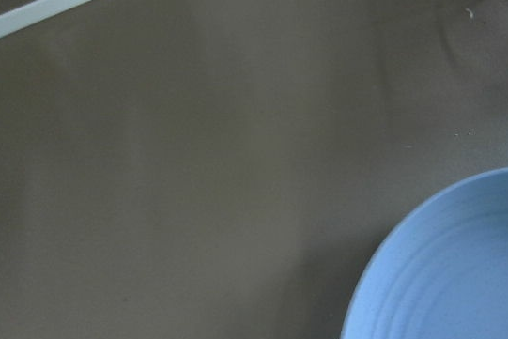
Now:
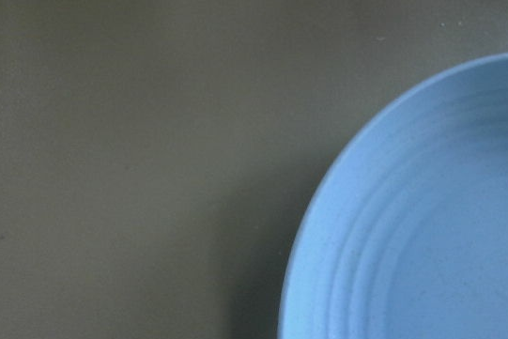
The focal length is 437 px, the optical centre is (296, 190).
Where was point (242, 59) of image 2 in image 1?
[302, 162]
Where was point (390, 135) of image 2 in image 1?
[416, 227]
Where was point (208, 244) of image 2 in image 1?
[276, 306]
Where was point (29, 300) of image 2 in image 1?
out of view
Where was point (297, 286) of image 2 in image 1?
out of view
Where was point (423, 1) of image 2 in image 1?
[441, 116]
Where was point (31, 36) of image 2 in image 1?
[145, 143]
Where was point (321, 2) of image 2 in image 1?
[362, 117]
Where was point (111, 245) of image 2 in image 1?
[202, 305]
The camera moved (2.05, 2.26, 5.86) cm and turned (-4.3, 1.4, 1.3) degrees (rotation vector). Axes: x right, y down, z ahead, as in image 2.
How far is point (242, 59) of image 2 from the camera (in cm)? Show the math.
In image 1: (302, 162)
Lens distortion: small
Corrected for the turn = (302, 162) rotated by (4.3, -1.4, -1.3) degrees = (290, 129)
Parallax in y = 129 − 59 = 70 px
Pixels from centre = 129 − 190 = -61 px
Depth = (focal length × move down − pixels from centre × move ahead) ÷ parallax = (437 × 2.26 − (-61) × 5.86) ÷ 70 = (987.62 − (-357.46)) ÷ 70 = 1345.08 ÷ 70 = 19.2 cm
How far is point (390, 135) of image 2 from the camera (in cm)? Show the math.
In image 1: (416, 227)
Lens distortion: small
Corrected for the turn = (416, 227) rotated by (4.3, -1.4, -1.3) degrees = (405, 191)
Parallax in y = 191 − 135 = 56 px
Pixels from centre = 191 − 190 = 1 px
Depth = (focal length × move down − pixels from centre × move ahead) ÷ parallax = (437 × 2.26 − 1 × 5.86) ÷ 56 = (987.62 − 5.86) ÷ 56 = 981.76 ÷ 56 = 17.5 cm
